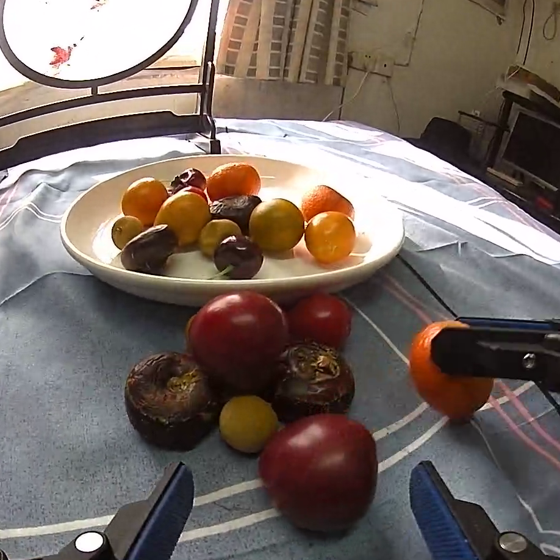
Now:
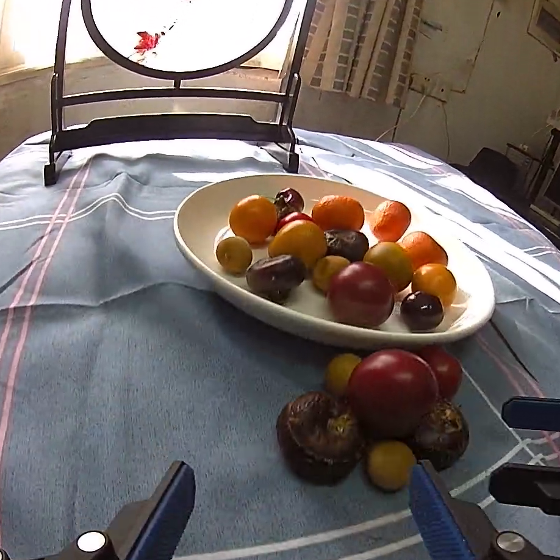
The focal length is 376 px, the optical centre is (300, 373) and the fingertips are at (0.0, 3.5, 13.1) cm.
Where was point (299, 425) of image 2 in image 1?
[135, 386]
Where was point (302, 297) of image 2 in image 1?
[189, 266]
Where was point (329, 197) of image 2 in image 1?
[221, 168]
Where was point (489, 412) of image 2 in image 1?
[394, 358]
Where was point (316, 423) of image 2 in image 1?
[152, 382]
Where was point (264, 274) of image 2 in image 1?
[134, 248]
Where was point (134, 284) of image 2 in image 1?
[28, 280]
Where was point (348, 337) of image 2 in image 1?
[210, 293]
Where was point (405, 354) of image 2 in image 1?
[249, 294]
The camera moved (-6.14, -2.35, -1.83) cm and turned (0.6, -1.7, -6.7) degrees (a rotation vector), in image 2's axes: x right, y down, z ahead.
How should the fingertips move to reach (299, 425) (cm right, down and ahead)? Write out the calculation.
Match in image 1: (135, 386)
Lens distortion: noticeable, but triangulation still works here
Without the rotation = (135, 386) rotated by (-0.6, 1.7, 6.7) degrees = (147, 371)
Shift in x = 147 - 299 = -152 px
Pixels from centre = 147 - 300 = -153 px
Depth = (focal length · move right - pixels from centre · move ahead) / shift = (376 · (-6.14) - (-153) · (-1.83)) / (-152) = (-2308.64 - 279.99) / (-152) = -2588.63 / (-152) = 17.0 cm
Right of the camera = (x - centre x) · depth / focal length = (299 - 300) · 17.0 / 376 = 0.0 cm
Down from the camera = (y - centre y) · depth / focal length = (425 - 373) · 17.0 / 376 = 2.4 cm
Offset = (right, down, depth) - fingertips = (0.0, 2.4, 17.0) - (0.0, 3.5, 13.1) = (0.0, -1.1, 3.9) cm
If I closed now, would that point be between the fingertips? no
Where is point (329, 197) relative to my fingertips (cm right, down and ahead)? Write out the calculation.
Match in image 1: (221, 168)
Lens distortion: too large to triangulate
Depth by eye ≈ 29.4 cm
Right of the camera ≈ 2.4 cm
Down from the camera ≈ -14.9 cm
Offset = (right, down, depth) - fingertips = (2.4, -14.9, 29.4) - (0.0, 3.5, 13.1) = (2.4, -18.4, 16.3) cm
If I closed now, would that point be between the fingertips? no
